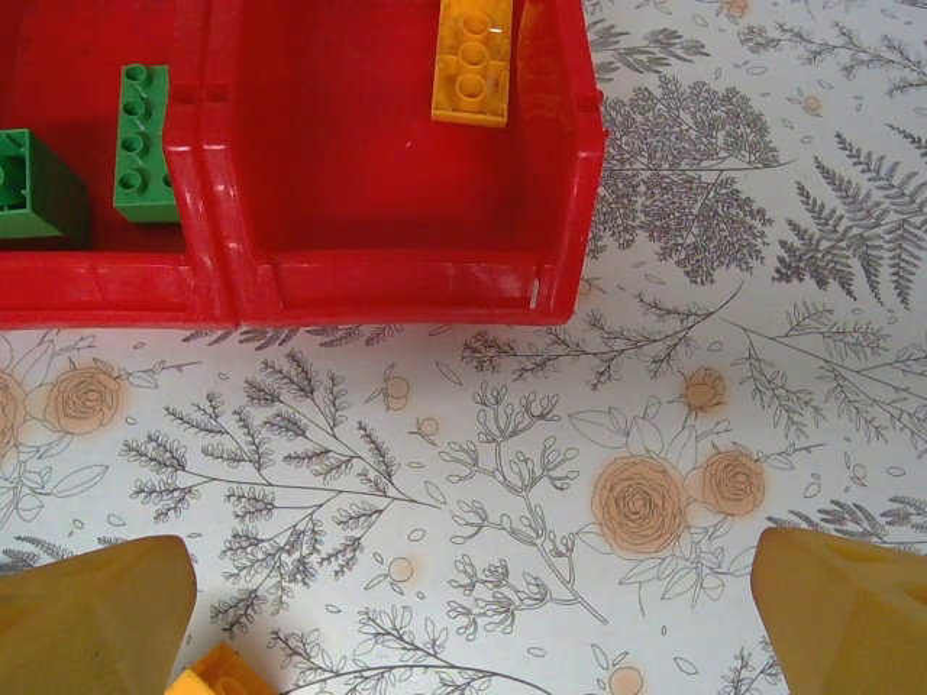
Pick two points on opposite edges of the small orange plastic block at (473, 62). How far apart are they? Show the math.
Physical size ≈ 3.1 cm
Edges: (436, 60), (509, 64)
Size in the image = √((509 − 436)² + (64 − 60)²) = 73 px
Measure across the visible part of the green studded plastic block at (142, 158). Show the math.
Physical size ≈ 6.6 cm
Edges: (135, 64), (147, 221)
Size in the image = √((147 − 135)² + (221 − 64)²) = 157 px
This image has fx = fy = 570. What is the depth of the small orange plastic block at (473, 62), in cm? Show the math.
Distance = focal length × physical size / size in the image = 570 × 3.1 / 73 = 24.2 cm
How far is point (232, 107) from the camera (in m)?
0.164
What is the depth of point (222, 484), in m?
0.214
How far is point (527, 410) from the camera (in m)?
0.231
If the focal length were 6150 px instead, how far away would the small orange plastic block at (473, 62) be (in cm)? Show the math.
Distance = focal length × physical size / size in the image = 6150 × 3.1 / 73 = 261.2 cm
